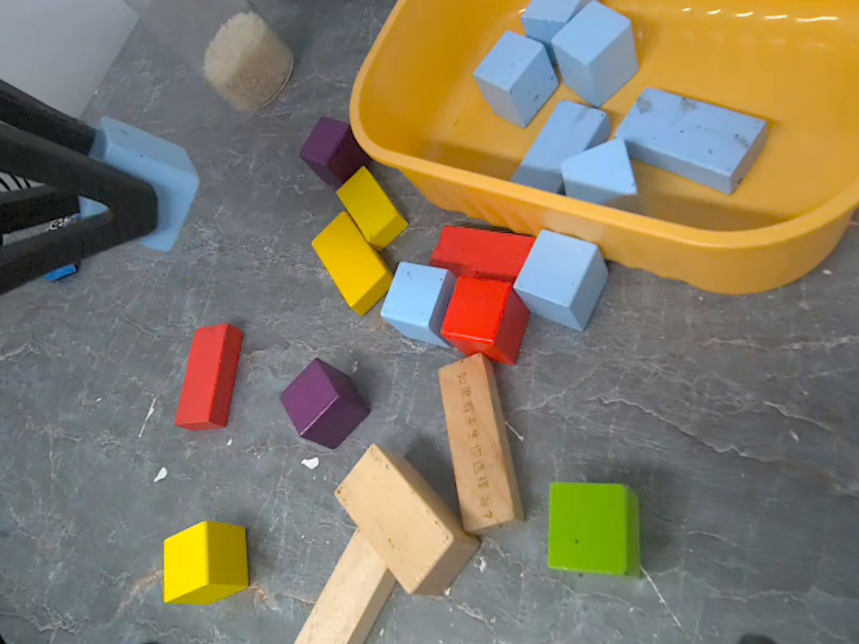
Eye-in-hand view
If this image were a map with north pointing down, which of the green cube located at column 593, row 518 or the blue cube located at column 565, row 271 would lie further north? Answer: the green cube
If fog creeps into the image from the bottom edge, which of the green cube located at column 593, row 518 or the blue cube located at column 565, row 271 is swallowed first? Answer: the green cube
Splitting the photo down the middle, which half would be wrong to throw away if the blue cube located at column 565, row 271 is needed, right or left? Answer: right
